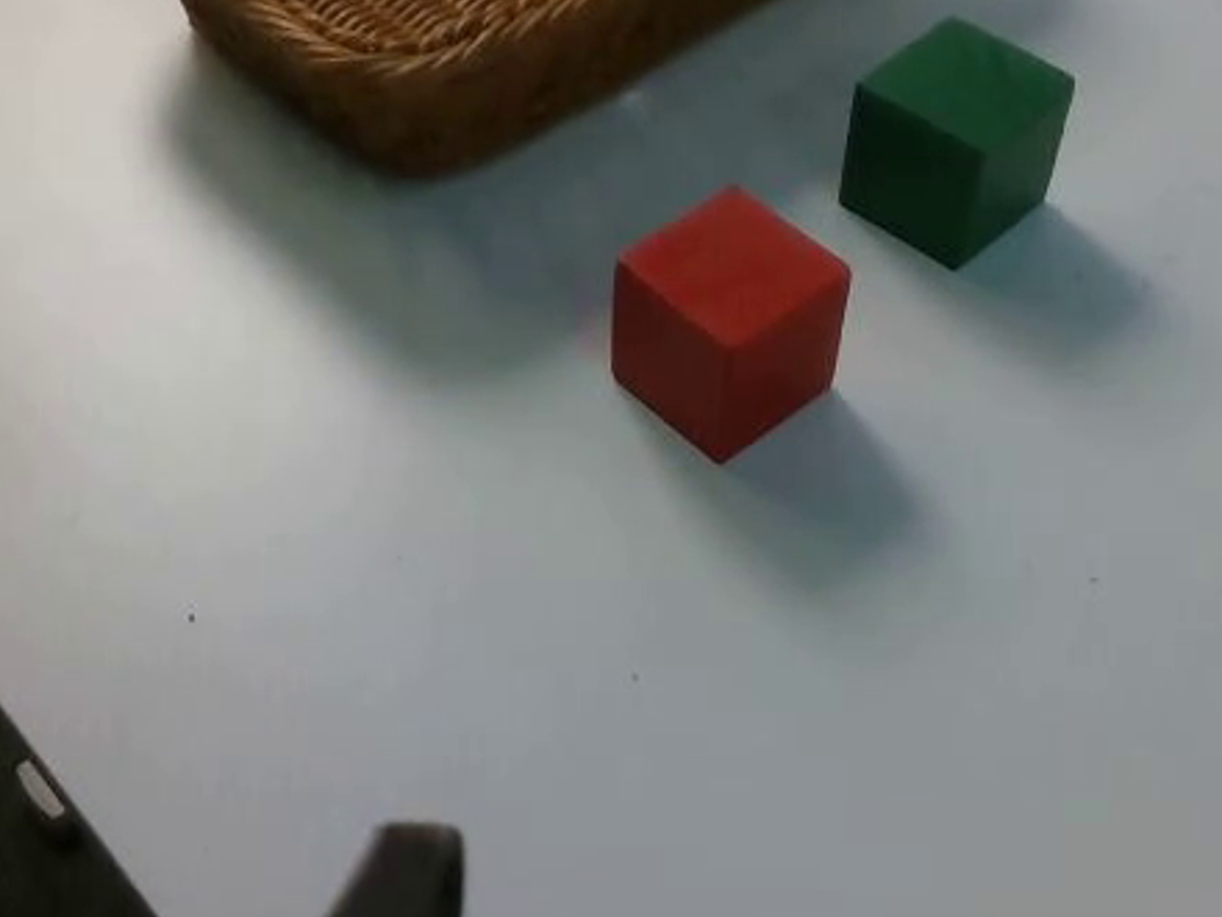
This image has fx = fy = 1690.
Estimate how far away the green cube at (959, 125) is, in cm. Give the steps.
Actual size ~ 6.8 cm
Opposite edges: (903, 239), (1002, 40)
Size in pixels = sqrt((1002 - 903)**2 + (239 - 40)**2) = 222 px
Depth = focal length * actual size / size in pixels = 1690 * 6.8 / 222 = 51.8 cm
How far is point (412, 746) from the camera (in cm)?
43.9
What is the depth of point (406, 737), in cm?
44.1
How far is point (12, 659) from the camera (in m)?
0.46
